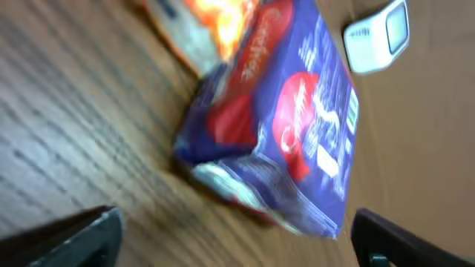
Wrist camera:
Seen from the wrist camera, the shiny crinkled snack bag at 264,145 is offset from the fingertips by 1.2 centimeters right.
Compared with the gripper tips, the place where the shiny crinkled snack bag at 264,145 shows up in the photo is higher.
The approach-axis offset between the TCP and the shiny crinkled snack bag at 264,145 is 1.7 centimeters.
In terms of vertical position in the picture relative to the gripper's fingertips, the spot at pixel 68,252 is further down.
